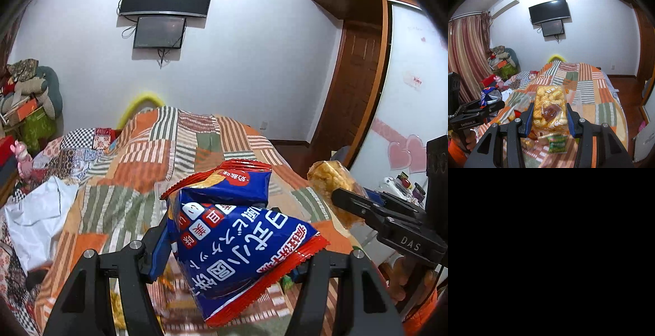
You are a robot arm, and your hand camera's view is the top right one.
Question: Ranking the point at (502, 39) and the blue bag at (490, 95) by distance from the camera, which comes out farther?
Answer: The point at (502, 39).

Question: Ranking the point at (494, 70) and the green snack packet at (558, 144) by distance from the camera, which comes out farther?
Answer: The point at (494, 70).

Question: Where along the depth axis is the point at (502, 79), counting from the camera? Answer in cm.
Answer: 151.1 cm.

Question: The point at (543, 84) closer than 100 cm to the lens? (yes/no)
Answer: Yes.

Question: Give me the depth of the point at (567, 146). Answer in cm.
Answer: 19.6 cm.

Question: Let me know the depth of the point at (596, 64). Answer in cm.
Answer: 139.7 cm.

